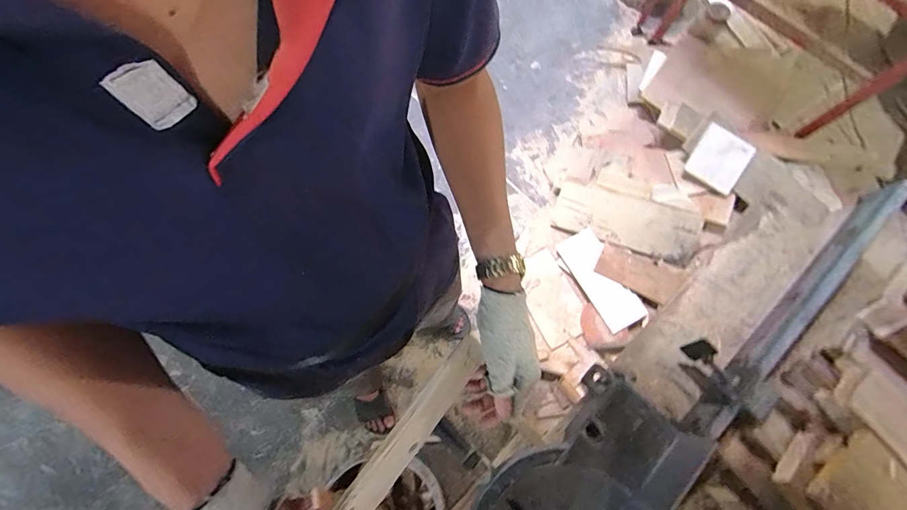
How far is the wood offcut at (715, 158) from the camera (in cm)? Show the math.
Opposite edges: (734, 134), (703, 184)
Physical size: about 21.0 cm
Size in pixels = sqrt((734 - 703)^2 + (184 - 134)^2) = 59 px
Focal length: about 390 px
Depth = focal length * physical size / size in pixels = 390 * 21.0 / 59 = 138.8 cm
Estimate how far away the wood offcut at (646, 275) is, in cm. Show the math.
Opposite edges: (597, 262), (681, 290)
Physical size: about 30.9 cm
Size in pixels = sqrt((681 - 597)^2 + (290 - 262)^2) = 89 px
Depth = focal length * physical size / size in pixels = 390 * 30.9 / 89 = 135.4 cm
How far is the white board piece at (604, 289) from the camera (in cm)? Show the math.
Opposite edges: (571, 236), (632, 325)
Physical size: about 37.4 cm
Size in pixels = sqrt((632 - 571)^2 + (325 - 236)^2) = 108 px
Depth = focal length * physical size / size in pixels = 390 * 37.4 / 108 = 135.1 cm
